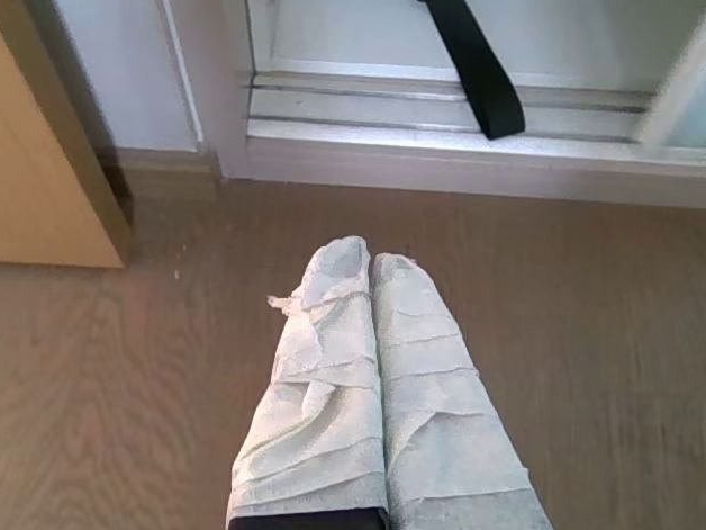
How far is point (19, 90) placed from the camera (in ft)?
1.686

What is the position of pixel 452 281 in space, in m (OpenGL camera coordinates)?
(0.108, -0.019, -0.809)

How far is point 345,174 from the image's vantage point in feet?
2.799

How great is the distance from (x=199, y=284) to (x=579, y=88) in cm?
48.3

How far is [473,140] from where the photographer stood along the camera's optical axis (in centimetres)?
81.8

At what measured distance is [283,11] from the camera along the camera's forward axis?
0.887 meters

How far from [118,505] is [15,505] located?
0.334 ft

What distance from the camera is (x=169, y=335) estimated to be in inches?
30.16

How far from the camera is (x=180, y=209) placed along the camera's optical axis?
33.16 inches

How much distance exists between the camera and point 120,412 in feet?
2.369

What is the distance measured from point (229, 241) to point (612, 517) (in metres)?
0.487

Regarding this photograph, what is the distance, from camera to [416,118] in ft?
2.717

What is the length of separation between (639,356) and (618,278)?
9.1 cm

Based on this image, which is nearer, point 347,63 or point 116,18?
point 116,18

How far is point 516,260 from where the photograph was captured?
0.830 m

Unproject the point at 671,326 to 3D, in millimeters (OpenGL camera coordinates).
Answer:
(339, -67, -801)

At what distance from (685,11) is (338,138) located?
0.448 meters

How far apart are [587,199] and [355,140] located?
28.0 centimetres

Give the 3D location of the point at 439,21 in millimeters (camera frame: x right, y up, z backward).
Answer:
(98, 282, -868)
